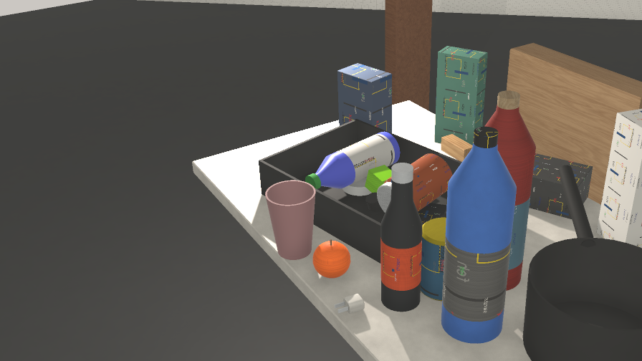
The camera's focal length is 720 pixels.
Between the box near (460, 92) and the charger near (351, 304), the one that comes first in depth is the charger.
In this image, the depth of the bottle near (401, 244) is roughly 1026 millimeters.
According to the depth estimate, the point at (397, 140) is 1440 millimeters from the camera.
